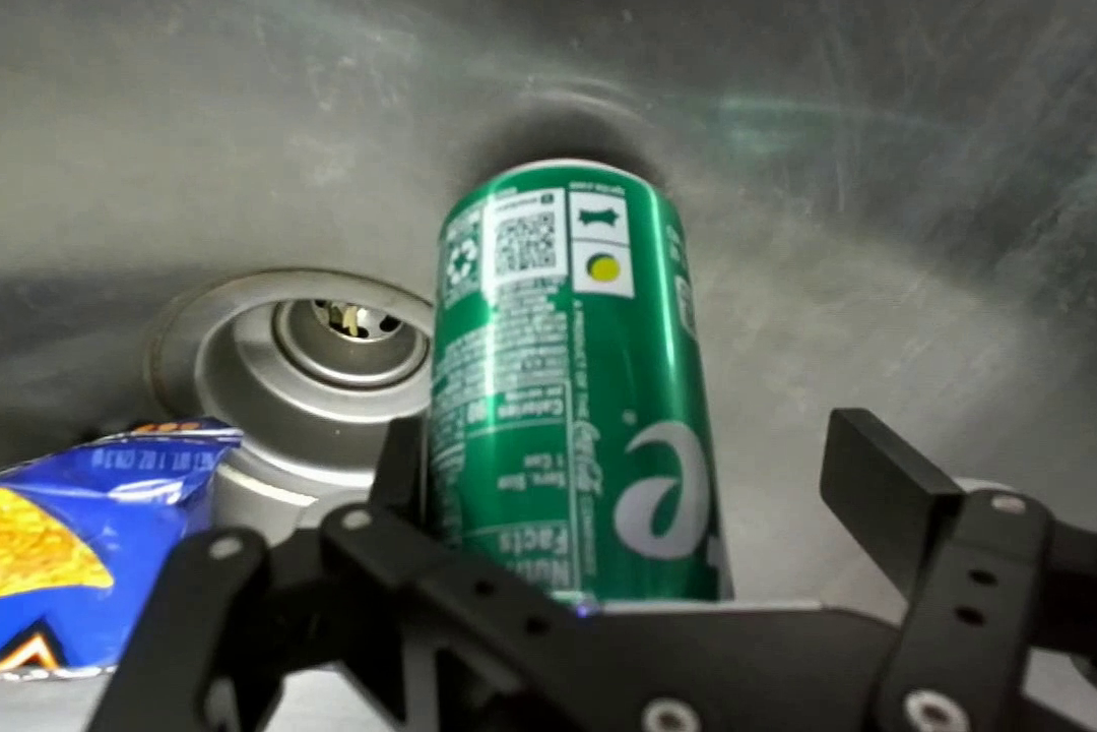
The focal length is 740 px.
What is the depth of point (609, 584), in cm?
12.0
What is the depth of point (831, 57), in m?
0.139
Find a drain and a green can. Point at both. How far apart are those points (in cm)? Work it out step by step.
Drain: pixel (281, 362), depth ≈ 22.2 cm
Green can: pixel (571, 438), depth ≈ 13.0 cm
Difference in the image plane ≈ 7.7 cm
Depth difference = 22.2 − 13.0 = 9.2 cm
Total distance = √(difference in the image plane² + depth difference²) = √(7.7² + 9.2²) = 12.0 cm
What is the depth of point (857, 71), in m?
0.141
